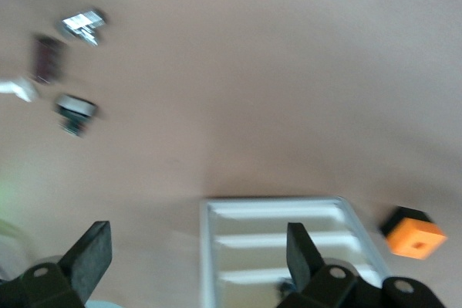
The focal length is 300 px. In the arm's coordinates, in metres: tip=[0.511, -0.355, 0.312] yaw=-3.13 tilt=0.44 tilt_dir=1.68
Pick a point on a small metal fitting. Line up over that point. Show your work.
Small metal fitting: pixel (82, 23)
Going straight down, the gripper lands at: (199, 60)
Error right in the image ≈ -0.150 m
Error up in the image ≈ 0.060 m
Image right, in the arm's axes = (cos(yaw), sin(yaw)) = (cos(-3.13), sin(-3.13)) = (-1.000, -0.012)
Image up, in the arm's axes = (-sin(yaw), cos(yaw)) = (0.012, -1.000)
Move = error right × image right + error up × image up = -0.150 × (-1.000, -0.012) + 0.060 × (0.012, -1.000) = (0.151, -0.058) m
Goal = tip + move = (0.511, -0.355) + (0.151, -0.058) = (0.662, -0.413) m
Distance to move = √(0.151² + (-0.058)²) = 0.162 m
Lined up already (within 0.02 m)? 0.162 ≥ 0.02, so no
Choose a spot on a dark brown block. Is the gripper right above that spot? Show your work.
Dark brown block: pixel (46, 56)
Going straight down, the gripper lands at: (199, 60)
Error right in the image ≈ -0.208 m
Error up in the image ≈ 0.018 m
Image right, in the arm's axes = (cos(yaw), sin(yaw)) = (cos(-3.13), sin(-3.13)) = (-1.000, -0.012)
Image up, in the arm's axes = (-sin(yaw), cos(yaw)) = (0.012, -1.000)
Move = error right × image right + error up × image up = -0.208 × (-1.000, -0.012) + 0.018 × (0.012, -1.000) = (0.208, -0.016) m
Goal = tip + move = (0.511, -0.355) + (0.208, -0.016) = (0.719, -0.371) m
Distance to move = √(0.208² + (-0.016)²) = 0.209 m
Lined up (within 0.02 m)? 0.209 ≥ 0.02, so no
